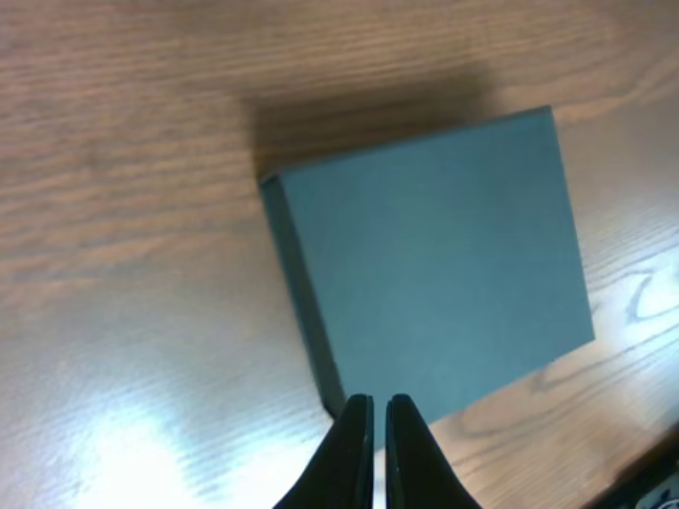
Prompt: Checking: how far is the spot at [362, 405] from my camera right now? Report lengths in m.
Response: Roughly 0.086 m.

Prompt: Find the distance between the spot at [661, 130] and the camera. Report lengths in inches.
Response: Close to 18.4 in.

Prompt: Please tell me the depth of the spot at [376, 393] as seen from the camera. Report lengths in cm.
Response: It's about 28.3 cm away.

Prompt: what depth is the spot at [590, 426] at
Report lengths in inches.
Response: It's 17.9 in away.

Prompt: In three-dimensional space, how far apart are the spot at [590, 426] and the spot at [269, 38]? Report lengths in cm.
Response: Best guess: 47.2 cm.

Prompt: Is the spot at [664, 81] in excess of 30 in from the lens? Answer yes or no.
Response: No

